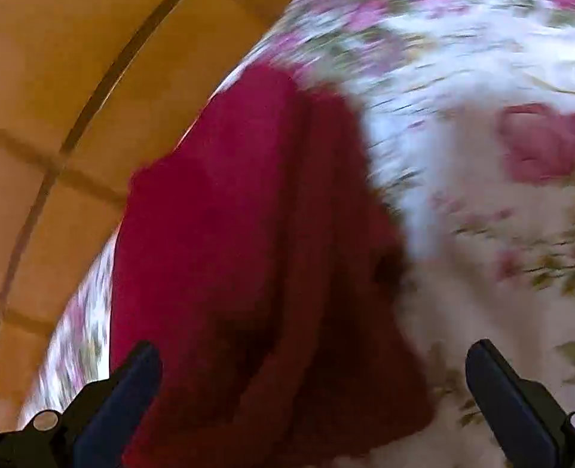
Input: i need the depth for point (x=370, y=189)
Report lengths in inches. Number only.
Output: 8.9
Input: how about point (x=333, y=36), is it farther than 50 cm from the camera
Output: Nope.
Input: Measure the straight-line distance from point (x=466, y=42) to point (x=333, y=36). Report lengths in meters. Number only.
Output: 0.156
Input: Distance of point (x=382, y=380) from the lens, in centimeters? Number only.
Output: 16.6
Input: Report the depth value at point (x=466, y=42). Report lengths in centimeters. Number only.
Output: 22.5
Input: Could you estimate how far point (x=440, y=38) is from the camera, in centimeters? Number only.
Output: 24.6
